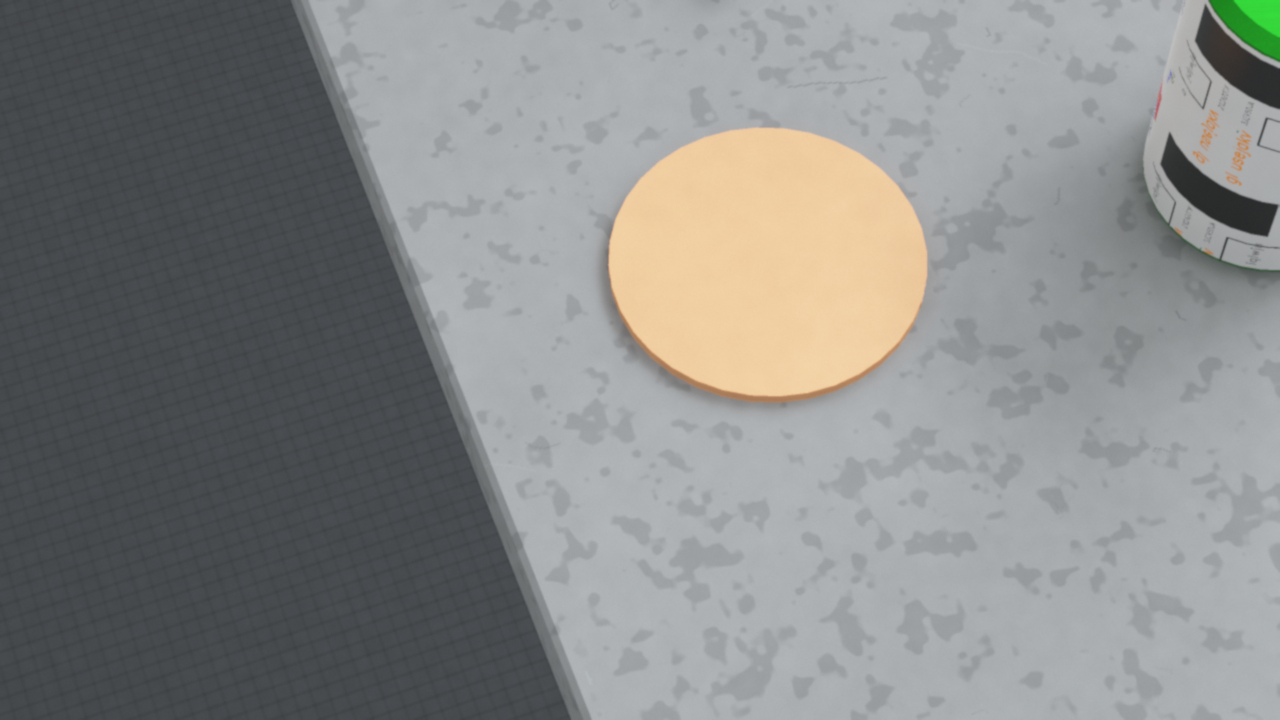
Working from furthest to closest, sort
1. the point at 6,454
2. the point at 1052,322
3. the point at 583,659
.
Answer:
1. the point at 6,454
2. the point at 1052,322
3. the point at 583,659

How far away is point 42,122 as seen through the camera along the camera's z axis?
78.50 inches

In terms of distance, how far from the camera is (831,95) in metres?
0.892

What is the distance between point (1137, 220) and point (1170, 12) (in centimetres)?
8.4

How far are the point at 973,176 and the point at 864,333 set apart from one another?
0.233ft

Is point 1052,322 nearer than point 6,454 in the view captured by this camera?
Yes

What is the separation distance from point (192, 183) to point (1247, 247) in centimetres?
123.4

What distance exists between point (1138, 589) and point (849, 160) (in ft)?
0.550

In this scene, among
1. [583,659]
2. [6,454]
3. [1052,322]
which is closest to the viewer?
[583,659]

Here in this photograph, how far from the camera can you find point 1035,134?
2.900 feet

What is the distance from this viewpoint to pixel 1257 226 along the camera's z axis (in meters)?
0.833

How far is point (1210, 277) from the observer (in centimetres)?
85.6

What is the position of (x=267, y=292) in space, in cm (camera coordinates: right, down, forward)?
(-25.8, -4.7, 192.0)

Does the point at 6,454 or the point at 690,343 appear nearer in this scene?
the point at 690,343

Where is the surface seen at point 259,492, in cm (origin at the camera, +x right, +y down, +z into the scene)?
(-25.3, 8.8, 184.0)

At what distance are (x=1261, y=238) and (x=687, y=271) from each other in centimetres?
17.4

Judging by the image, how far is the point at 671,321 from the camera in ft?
2.769

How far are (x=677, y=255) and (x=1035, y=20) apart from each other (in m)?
0.151

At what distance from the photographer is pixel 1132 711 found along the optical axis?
2.567 feet

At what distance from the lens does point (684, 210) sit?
864 mm

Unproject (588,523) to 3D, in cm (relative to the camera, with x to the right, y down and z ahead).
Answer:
(-1.5, 4.8, 81.3)

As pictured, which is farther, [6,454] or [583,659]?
[6,454]

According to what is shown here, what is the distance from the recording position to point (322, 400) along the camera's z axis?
187.6 cm
